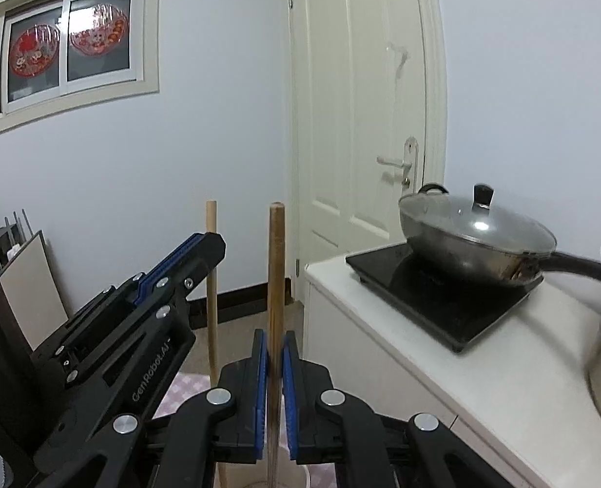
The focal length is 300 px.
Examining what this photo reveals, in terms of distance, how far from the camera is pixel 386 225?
3.496 feet

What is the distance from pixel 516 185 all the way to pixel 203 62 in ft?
4.650

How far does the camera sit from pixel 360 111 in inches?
41.39

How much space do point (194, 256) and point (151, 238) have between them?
146.8 cm

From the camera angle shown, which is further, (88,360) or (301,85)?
(301,85)

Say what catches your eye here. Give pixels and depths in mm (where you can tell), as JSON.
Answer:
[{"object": "black induction hob", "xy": [429, 282], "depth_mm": 468}, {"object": "lidded wok", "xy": [468, 240], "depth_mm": 373}, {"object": "door", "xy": [366, 108], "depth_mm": 1018}, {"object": "dark wooden chopstick", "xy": [275, 267]}, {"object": "white counter", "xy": [493, 386], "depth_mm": 298}, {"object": "paler chopstick", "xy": [212, 316]}]

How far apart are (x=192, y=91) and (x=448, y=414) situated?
155.2 cm

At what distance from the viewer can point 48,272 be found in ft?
3.558

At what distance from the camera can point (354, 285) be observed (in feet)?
1.763

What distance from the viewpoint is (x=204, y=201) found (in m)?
1.507

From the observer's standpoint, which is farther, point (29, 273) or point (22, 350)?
point (29, 273)

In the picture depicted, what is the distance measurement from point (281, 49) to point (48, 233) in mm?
1565

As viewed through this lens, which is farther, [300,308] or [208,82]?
[300,308]

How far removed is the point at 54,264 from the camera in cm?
119.0

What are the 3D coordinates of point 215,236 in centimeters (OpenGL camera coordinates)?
(-4.7, 0.4, -16.5)

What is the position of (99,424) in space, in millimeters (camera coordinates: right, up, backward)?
(-55, -50, -59)

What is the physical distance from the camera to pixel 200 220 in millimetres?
1528

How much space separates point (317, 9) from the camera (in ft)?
3.533
